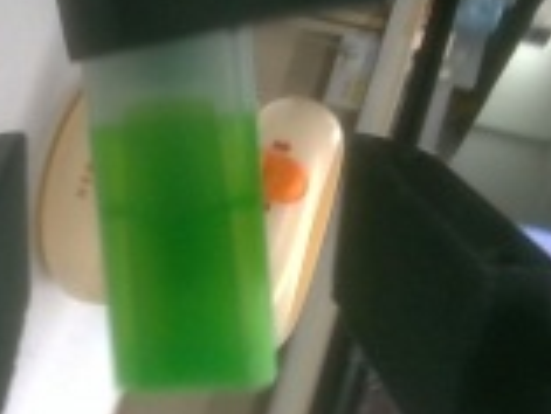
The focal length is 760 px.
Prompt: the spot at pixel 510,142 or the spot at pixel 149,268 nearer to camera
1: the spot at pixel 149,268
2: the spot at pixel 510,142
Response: 1

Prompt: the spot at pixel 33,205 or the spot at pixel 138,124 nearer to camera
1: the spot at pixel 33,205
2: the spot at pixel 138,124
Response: 2

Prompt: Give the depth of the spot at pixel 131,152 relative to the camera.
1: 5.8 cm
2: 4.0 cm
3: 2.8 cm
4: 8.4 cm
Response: 4

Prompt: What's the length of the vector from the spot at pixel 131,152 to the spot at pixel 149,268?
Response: 1.4 cm

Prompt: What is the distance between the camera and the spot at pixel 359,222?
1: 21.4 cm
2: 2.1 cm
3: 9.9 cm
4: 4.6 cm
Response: 3

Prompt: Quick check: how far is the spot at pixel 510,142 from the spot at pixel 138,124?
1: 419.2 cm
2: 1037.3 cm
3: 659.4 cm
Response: 1

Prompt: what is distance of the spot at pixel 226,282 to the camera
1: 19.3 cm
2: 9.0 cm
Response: 2

